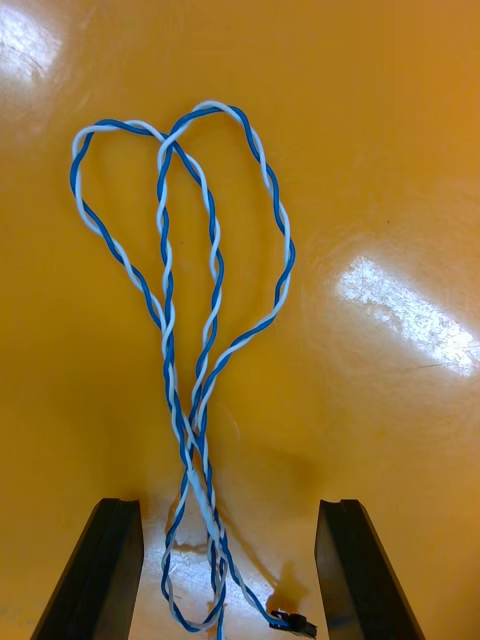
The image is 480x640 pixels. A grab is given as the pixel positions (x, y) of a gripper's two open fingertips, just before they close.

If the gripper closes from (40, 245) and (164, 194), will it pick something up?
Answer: Yes

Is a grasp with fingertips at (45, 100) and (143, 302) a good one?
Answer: No

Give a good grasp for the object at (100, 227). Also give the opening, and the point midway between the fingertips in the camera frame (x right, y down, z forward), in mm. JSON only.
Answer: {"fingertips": [[42, 240], [161, 195]], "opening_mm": 28, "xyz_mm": [-29, -23, 87]}

